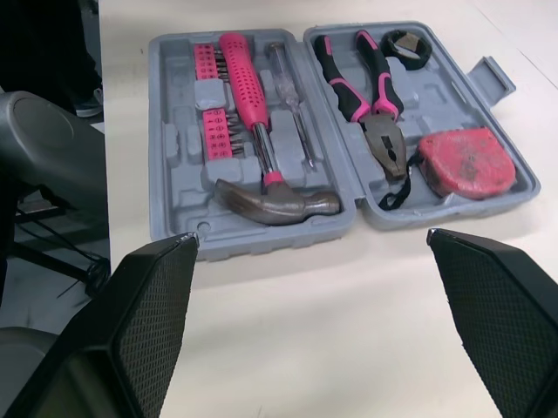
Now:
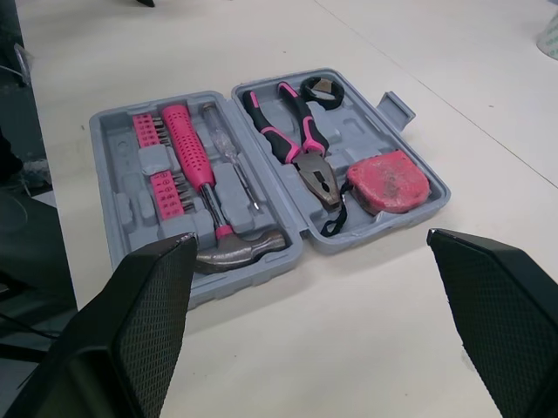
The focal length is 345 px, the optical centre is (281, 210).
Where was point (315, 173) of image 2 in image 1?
[382, 138]
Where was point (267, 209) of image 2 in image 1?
[322, 168]
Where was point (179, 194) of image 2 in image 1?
[230, 136]
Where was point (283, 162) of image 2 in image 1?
[349, 120]
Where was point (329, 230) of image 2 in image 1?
[388, 203]
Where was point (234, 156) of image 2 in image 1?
[295, 104]
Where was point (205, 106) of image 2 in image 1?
[272, 45]
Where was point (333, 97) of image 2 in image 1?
[417, 57]
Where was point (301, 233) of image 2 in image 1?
[355, 201]
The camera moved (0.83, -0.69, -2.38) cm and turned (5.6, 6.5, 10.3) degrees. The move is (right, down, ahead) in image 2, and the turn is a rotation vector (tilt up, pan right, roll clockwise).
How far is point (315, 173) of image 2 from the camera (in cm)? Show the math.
Match in image 1: (382, 138)
Lens distortion: small
With the camera's turn undone = (382, 138) rotated by (-5.6, -6.5, -10.3) degrees = (329, 161)
Shift in x = 329 − 315 = 14 px
Pixels from centre = 329 − 281 = 48 px
Depth = (focal length × move right − pixels from centre × move ahead) ÷ shift = (345 × 0.83 − 48 × (-2.38)) ÷ 14 = (286.35 − (-114.24)) ÷ 14 = 400.59 ÷ 14 = 28.6 cm
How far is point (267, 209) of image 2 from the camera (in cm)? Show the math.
Match in image 1: (322, 168)
Lens distortion: small
With the camera's turn undone = (322, 168) rotated by (-5.6, -6.5, -10.3) degrees = (278, 199)
Shift in x = 278 − 267 = 11 px
Pixels from centre = 278 − 281 = -3 px
Depth = (focal length × move right − pixels from centre × move ahead) ÷ shift = (345 × 0.83 − (-3) × (-2.38)) ÷ 11 = (286.35 − 7.14) ÷ 11 = 279.21 ÷ 11 = 25.4 cm
